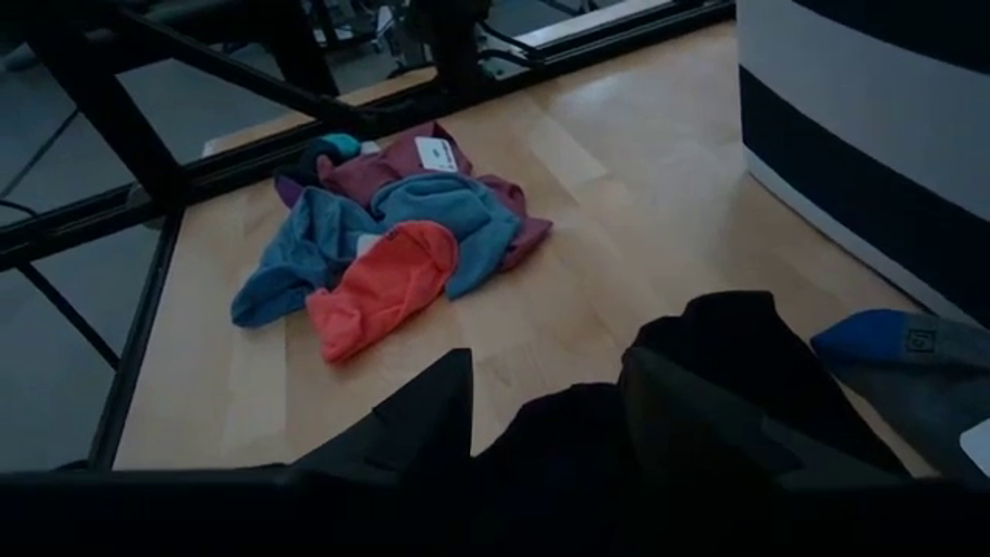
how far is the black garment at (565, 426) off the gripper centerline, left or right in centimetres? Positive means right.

+2.3

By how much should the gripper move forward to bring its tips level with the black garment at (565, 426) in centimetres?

13.0

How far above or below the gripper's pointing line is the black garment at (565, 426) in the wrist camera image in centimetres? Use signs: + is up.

-11.3

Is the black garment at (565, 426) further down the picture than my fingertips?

yes

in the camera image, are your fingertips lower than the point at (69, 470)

no

